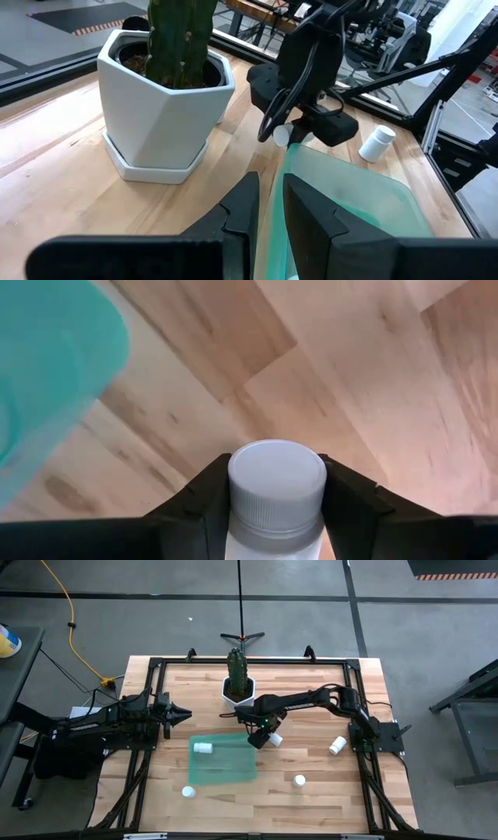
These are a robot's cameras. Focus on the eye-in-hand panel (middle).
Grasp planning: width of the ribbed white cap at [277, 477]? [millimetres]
31 millimetres
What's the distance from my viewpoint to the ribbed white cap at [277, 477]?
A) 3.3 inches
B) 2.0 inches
A
